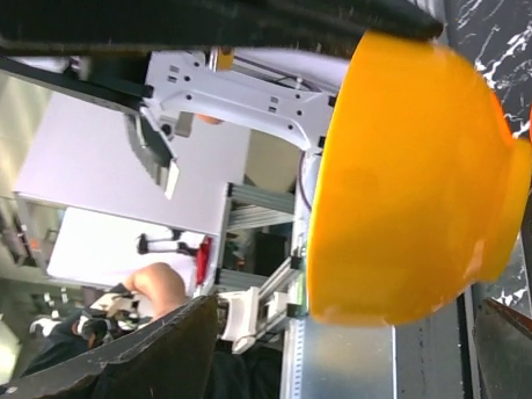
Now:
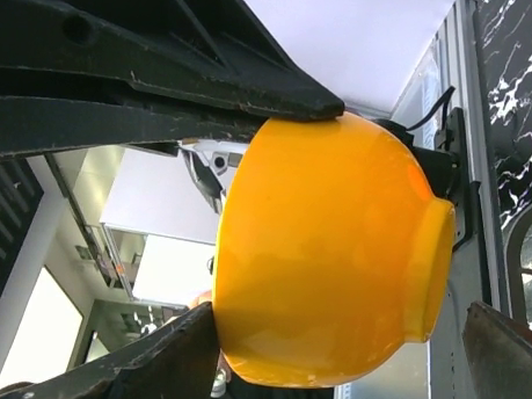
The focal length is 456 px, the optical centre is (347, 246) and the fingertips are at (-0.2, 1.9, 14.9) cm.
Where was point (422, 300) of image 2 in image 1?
[504, 247]
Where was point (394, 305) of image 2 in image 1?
[478, 250]
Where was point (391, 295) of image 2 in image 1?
[474, 238]
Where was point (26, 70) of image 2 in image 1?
out of view
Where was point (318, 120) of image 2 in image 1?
[416, 38]
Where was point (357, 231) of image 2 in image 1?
[455, 168]
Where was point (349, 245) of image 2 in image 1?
[445, 179]
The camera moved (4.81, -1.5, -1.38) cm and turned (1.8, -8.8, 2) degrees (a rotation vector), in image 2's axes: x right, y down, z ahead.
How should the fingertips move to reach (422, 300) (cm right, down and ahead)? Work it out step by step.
Same point in image 1: (504, 247)
Lens distortion: small
Without the rotation = (504, 247) rotated by (-1.8, 8.8, -2) degrees = (588, 255)
Shift in x = 588 − 422 = 166 px
Pixels from centre = 588 − 347 = 241 px
Depth = (focal length × move right − pixels from centre × move ahead) / shift = (456 × 4.81 − 241 × (-1.38)) / 166 = (2193.36 − (-332.58)) / 166 = 2525.94 / 166 = 15.2 cm
Right of the camera = (x − centre x) × depth / focal length = (422 − 347) × 15.2 / 456 = 2.5 cm
Down from the camera = (y − centre y) × depth / focal length = (300 − 246) × 15.2 / 456 = 1.8 cm
From the fingertips = (right, down, depth) − fingertips = (2.5, 1.8, 15.2) − (-0.2, 1.9, 14.9) = (2.7, -0.1, 0.3) cm
Would closing now pinch that exact spot? maybe
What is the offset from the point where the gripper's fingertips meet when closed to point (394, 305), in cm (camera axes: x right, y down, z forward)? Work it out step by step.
Same point in image 1: (478, 250)
Lens distortion: small
Without the rotation = (478, 250) rotated by (-1.8, 8.8, -2) degrees = (558, 259)
Shift in x = 558 − 394 = 164 px
Pixels from centre = 558 − 347 = 211 px
Depth = (focal length × move right − pixels from centre × move ahead) / shift = (456 × 4.81 − 211 × (-1.38)) / 164 = (2193.36 − (-291.18)) / 164 = 2484.54 / 164 = 15.1 cm
Right of the camera = (x − centre x) × depth / focal length = (394 − 347) × 15.1 / 456 = 1.6 cm
Down from the camera = (y − centre y) × depth / focal length = (305 − 246) × 15.1 / 456 = 2.0 cm
From the fingertips = (right, down, depth) − fingertips = (1.6, 2.0, 15.1) − (-0.2, 1.9, 14.9) = (1.8, 0.1, 0.2) cm
Would closing now pinch that exact spot? yes
